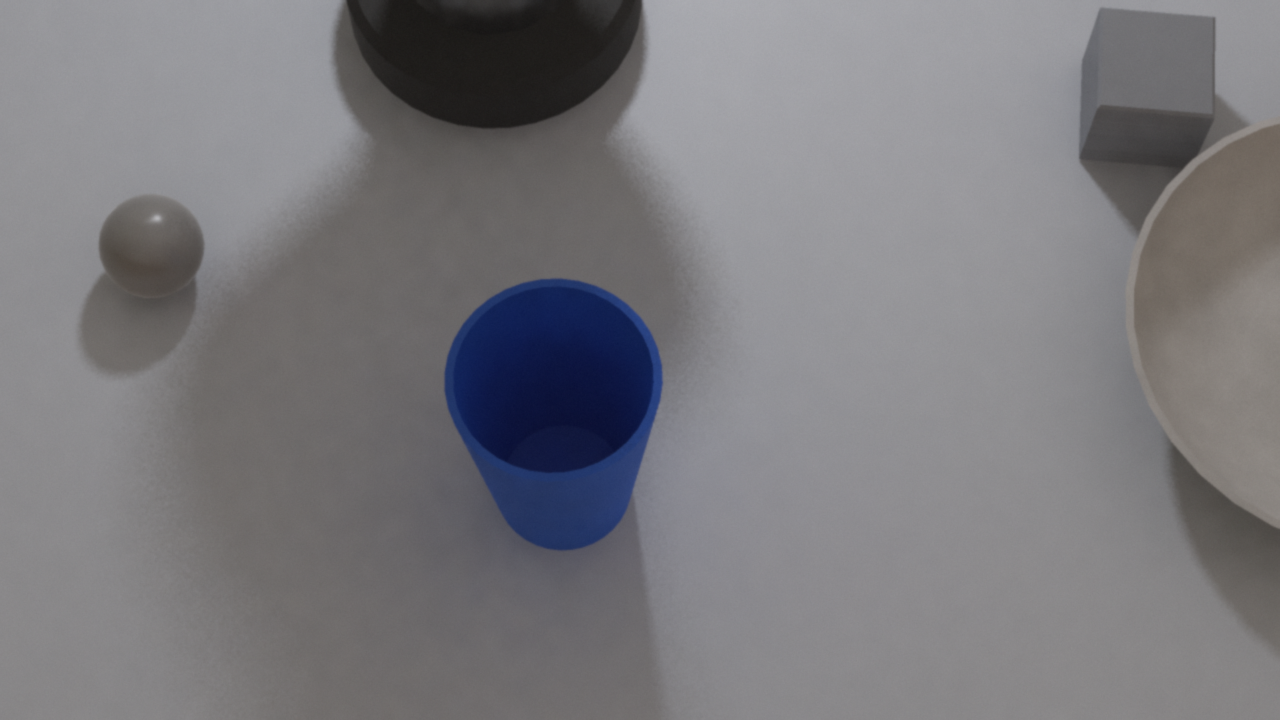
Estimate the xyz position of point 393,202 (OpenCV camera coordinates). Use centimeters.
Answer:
(-9.7, -6.2, 95.0)

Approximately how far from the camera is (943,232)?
945mm

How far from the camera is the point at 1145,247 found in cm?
89.9

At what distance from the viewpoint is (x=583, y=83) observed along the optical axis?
0.949m

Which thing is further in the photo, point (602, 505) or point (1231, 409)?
point (1231, 409)

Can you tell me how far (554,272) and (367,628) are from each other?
15.8 centimetres

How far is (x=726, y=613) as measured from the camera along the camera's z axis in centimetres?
88.6

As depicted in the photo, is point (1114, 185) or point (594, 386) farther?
point (1114, 185)

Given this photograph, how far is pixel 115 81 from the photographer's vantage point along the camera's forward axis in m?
0.971

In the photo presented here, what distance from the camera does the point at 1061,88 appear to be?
0.969 m

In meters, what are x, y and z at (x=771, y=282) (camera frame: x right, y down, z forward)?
(0.051, -0.030, 0.937)

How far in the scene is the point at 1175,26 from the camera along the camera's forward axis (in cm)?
92.8

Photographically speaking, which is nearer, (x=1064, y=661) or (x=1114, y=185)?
(x=1064, y=661)

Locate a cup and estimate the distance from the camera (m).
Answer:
(555, 406), 0.896 m

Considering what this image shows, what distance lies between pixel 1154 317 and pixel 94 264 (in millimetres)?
408

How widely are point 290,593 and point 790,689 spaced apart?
18.7cm

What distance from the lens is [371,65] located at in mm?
962

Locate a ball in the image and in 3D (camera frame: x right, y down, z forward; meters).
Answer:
(151, 245), at (-0.183, -0.043, 0.901)

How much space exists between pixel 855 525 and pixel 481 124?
21.8 centimetres
